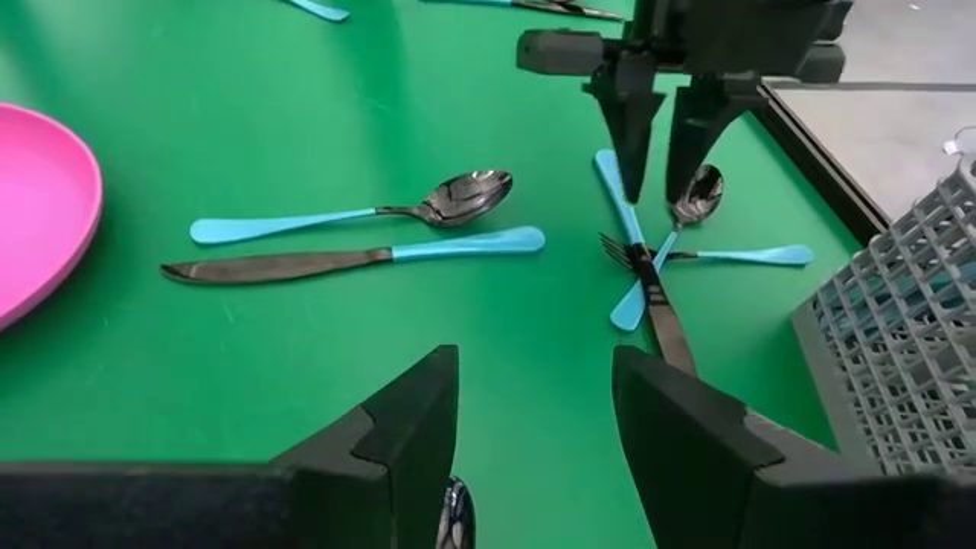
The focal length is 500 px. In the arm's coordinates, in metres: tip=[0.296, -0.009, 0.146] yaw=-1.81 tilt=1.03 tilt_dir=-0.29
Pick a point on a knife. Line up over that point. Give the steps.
Knife: at (255, 269)
Going straight down, the gripper lands at: (483, 518)
Gap right in the image ≈ -0.136 m
Gap up in the image ≈ 0.127 m
Image right, in the arm's axes = (cos(yaw), sin(yaw)) = (cos(-1.81), sin(-1.81)) = (-0.237, -0.972)
Image up, in the arm's axes = (-sin(yaw), cos(yaw)) = (0.972, -0.237)
Move = gap right · image right + gap up · image up = -0.136 · (-0.237, -0.972) + 0.127 · (0.972, -0.237) = (0.156, 0.102) m
Goal = tip + move = (0.296, -0.009) + (0.156, 0.102) = (0.452, 0.093) m
Distance to move = √(0.156² + 0.102²) = 0.186 m
Lined up before the move (within 0.02 m)? 0.186 ≥ 0.02, so no
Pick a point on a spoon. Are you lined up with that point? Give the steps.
Spoon: at (465, 197)
Going straight down, the gripper lands at: (483, 518)
Gap right in the image ≈ -0.015 m
Gap up in the image ≈ 0.189 m
Image right, in the arm's axes = (cos(yaw), sin(yaw)) = (cos(-1.81), sin(-1.81)) = (-0.237, -0.972)
Image up, in the arm's axes = (-sin(yaw), cos(yaw)) = (0.972, -0.237)
Move = gap right · image right + gap up · image up = -0.015 · (-0.237, -0.972) + 0.189 · (0.972, -0.237) = (0.187, -0.030) m
Goal = tip + move = (0.296, -0.009) + (0.187, -0.030) = (0.483, -0.039) m
Distance to move = √(0.187² + (-0.030)²) = 0.189 m
Lined up (within 0.02 m)? 0.189 ≥ 0.02, so no
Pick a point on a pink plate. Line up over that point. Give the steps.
Pink plate: at (49, 166)
Going straight down, the gripper lands at: (483, 518)
Gap right in the image ≈ -0.266 m
Gap up in the image ≈ 0.180 m
Image right, in the arm's axes = (cos(yaw), sin(yaw)) = (cos(-1.81), sin(-1.81)) = (-0.237, -0.972)
Image up, in the arm's axes = (-sin(yaw), cos(yaw)) = (0.972, -0.237)
Move = gap right · image right + gap up · image up = -0.266 · (-0.237, -0.972) + 0.180 · (0.972, -0.237) = (0.238, 0.216) m
Goal = tip + move = (0.296, -0.009) + (0.238, 0.216) = (0.534, 0.207) m
Distance to move = √(0.238² + 0.216²) = 0.321 m
Lined up before the move (within 0.02 m)? 0.321 ≥ 0.02, so no
